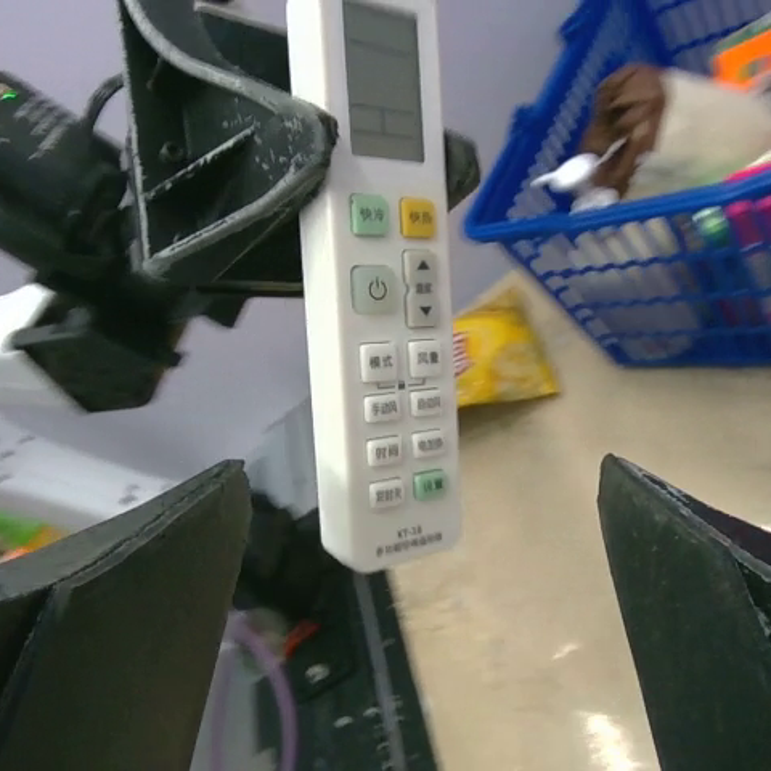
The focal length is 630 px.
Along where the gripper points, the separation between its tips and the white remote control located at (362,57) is 3 inches.
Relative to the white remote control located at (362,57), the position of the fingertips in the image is lower.
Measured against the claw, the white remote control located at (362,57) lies left.
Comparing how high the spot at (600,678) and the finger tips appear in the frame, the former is lower.
